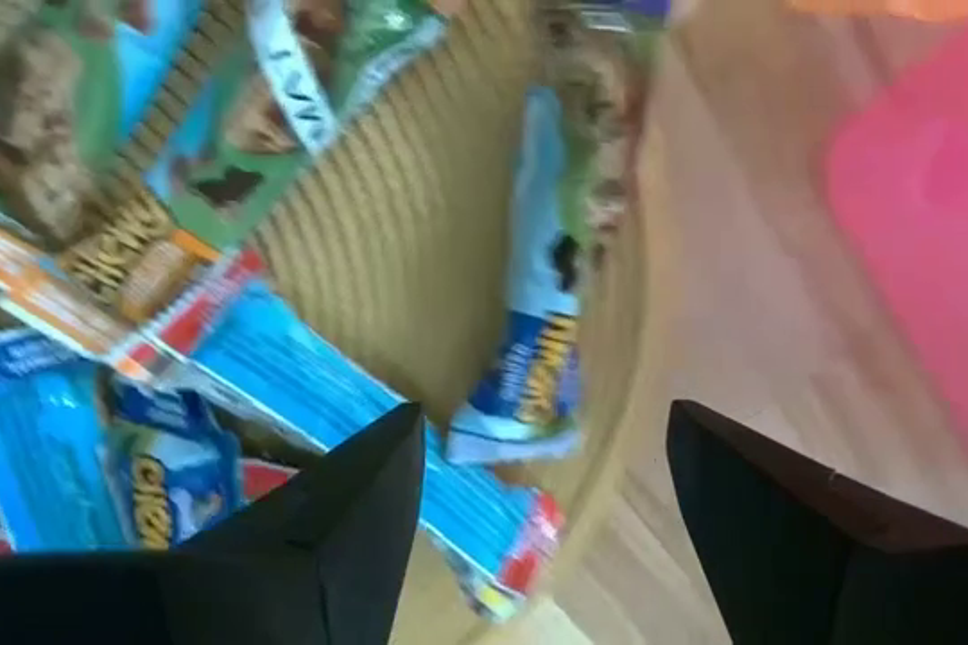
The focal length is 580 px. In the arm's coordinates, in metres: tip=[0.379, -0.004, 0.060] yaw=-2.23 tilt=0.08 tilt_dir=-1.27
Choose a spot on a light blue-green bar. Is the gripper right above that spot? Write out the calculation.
Light blue-green bar: at (524, 384)
Going straight down, the gripper lands at: (525, 344)
Offset right in the picture ≈ 0.000 m
Offset up in the picture ≈ -0.011 m
Picture right, in the arm's axes = (cos(yaw), sin(yaw)) = (cos(-2.23), sin(-2.23)) = (-0.612, -0.790)
Picture up, in the arm's axes = (-sin(yaw), cos(yaw)) = (0.790, -0.612)
Move = offset right × picture right + offset up × picture up = 0.000 × (-0.612, -0.790) + (-0.011) × (0.790, -0.612) = (-0.009, 0.007) m
Target = tip + move = (0.379, -0.004) + (-0.009, 0.007) = (0.370, 0.003) m
Length of the move = √((-0.009)² + 0.007²) = 0.011 m
Lined up (within 0.02 m)? 0.011 < 0.02, so yes
